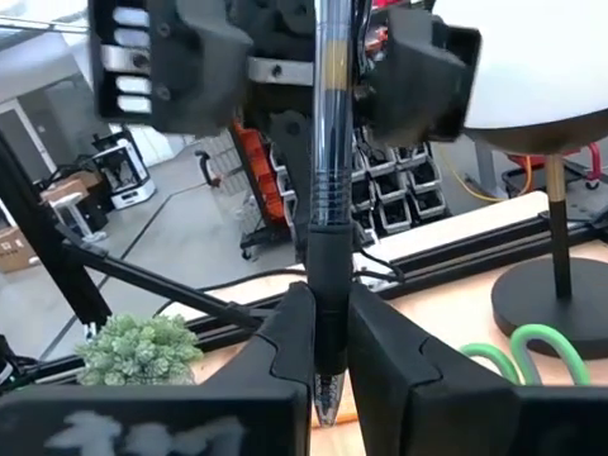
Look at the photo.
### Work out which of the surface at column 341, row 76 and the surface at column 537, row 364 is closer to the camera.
surface at column 341, row 76

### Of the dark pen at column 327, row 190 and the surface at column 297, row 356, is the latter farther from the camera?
no

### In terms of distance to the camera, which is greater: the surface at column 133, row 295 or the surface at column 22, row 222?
surface at column 133, row 295

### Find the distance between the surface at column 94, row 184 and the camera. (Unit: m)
4.85

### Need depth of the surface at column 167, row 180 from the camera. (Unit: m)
5.38

